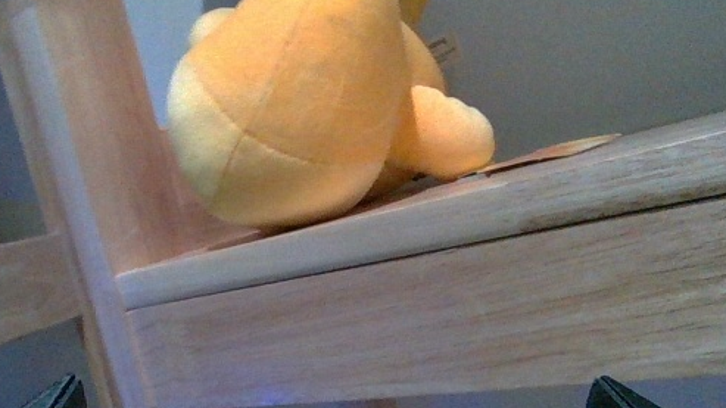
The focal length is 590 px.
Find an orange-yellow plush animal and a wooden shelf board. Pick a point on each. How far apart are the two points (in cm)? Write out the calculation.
Orange-yellow plush animal: at (307, 84), depth ≈ 22.1 cm
Wooden shelf board: at (446, 276), depth ≈ 20.2 cm
Offset across the image ≈ 8.6 cm
Depth offset = 22.1 - 20.2 = 1.9 cm
Distance = √(offset across the image² + depth offset²) = √(8.6² + 1.9²) = 8.8 cm
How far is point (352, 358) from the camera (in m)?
0.226
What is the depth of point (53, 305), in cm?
56.9
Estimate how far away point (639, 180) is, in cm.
16.8
